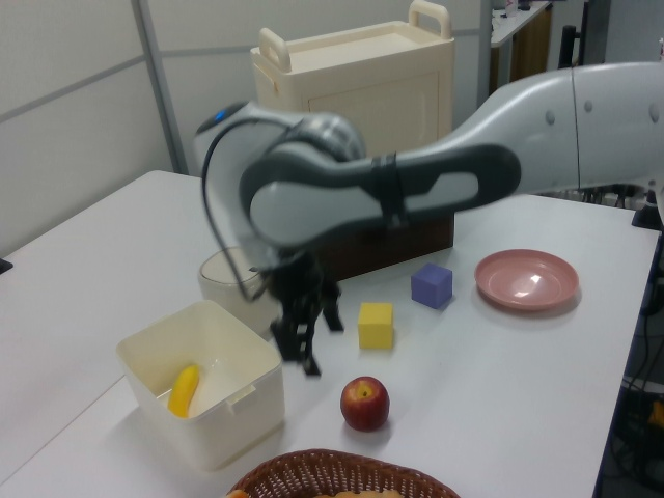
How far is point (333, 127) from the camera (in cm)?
64.3
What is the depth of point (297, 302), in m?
0.765
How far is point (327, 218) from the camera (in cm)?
57.5
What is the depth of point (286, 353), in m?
0.767
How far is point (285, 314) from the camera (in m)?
0.764
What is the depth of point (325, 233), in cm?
58.8
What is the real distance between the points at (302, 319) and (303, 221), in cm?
22.5
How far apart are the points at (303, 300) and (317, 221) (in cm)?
22.1
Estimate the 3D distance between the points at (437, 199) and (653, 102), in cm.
19.3
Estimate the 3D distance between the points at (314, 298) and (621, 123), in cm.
41.5
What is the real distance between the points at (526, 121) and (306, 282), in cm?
32.1
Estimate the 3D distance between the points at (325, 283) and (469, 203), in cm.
33.0
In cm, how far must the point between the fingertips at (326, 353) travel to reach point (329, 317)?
5.0
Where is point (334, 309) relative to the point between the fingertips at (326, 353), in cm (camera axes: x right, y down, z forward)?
1.1, -5.6, 1.5
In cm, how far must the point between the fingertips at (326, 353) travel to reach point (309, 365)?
6.0
